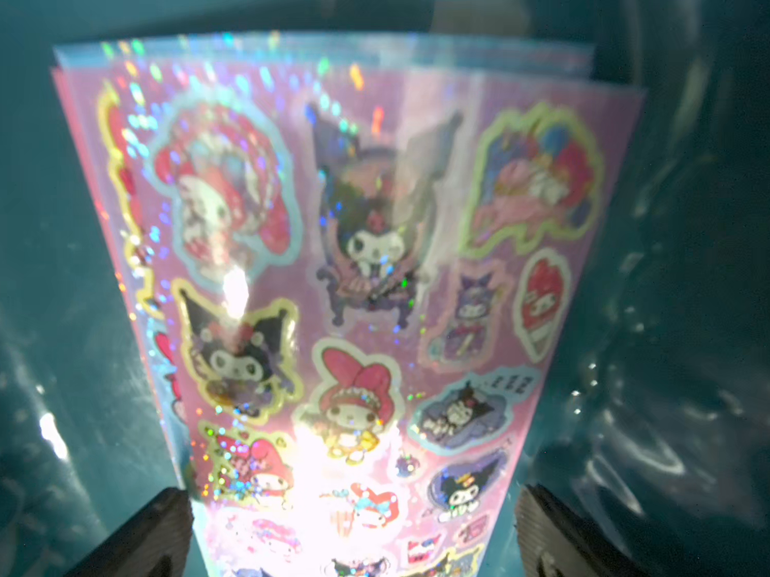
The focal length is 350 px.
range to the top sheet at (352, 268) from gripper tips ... 6.6 centimetres
